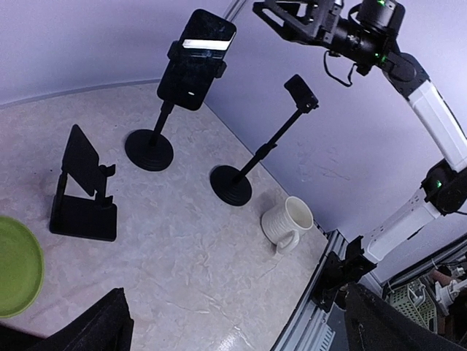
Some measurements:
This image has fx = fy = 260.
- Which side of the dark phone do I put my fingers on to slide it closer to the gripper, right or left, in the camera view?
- left
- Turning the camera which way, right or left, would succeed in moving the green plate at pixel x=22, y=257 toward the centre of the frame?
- left
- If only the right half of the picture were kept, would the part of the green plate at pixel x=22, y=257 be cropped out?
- yes
